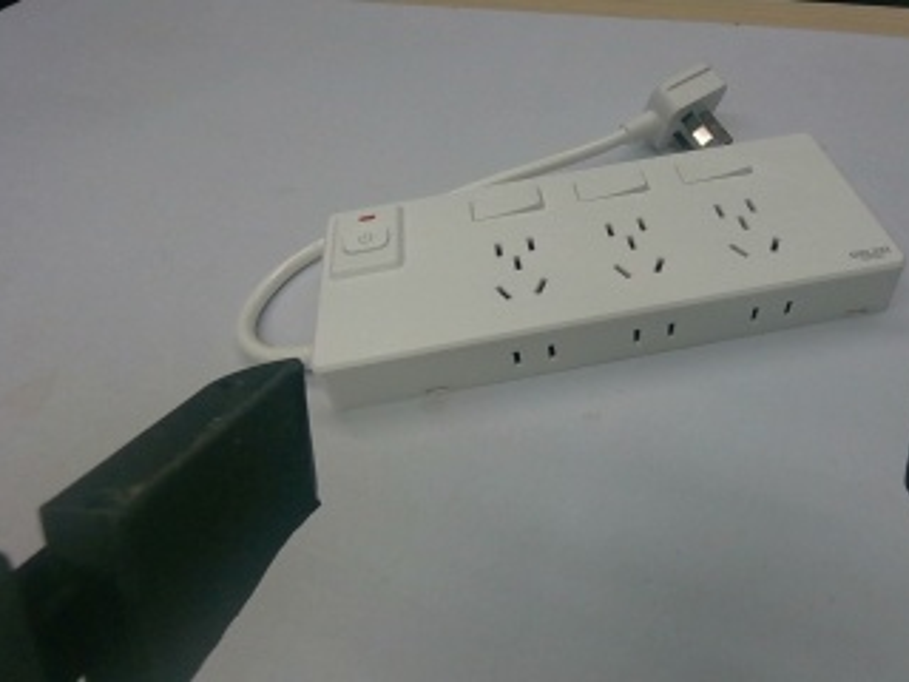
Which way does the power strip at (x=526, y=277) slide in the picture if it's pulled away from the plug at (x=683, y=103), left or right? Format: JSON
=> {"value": "left"}
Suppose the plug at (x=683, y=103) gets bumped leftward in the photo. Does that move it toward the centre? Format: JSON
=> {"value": "yes"}
